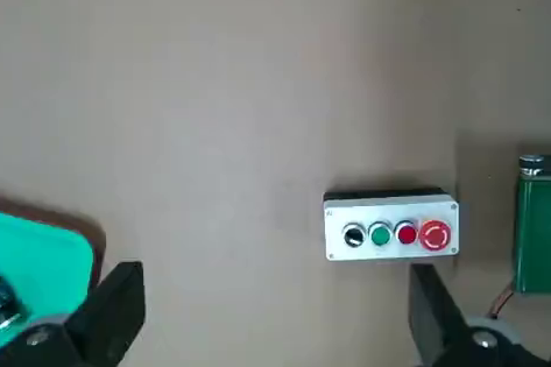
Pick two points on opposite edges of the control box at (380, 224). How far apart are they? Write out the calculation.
True size ≈ 16.7 cm
Edges: (325, 227), (457, 222)
Size in pixels = sqrt((457 - 325)^2 + (227 - 222)^2) = 132 px
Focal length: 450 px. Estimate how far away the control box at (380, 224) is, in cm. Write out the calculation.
Depth = focal length * true size / size in pixels = 450 * 16.7 / 132 = 56.9 cm
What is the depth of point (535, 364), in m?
0.096
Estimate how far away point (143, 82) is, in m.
0.625
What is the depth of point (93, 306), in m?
0.112
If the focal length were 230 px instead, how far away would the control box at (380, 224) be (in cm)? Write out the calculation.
Depth = focal length * true size / size in pixels = 230 * 16.7 / 132 = 29.1 cm
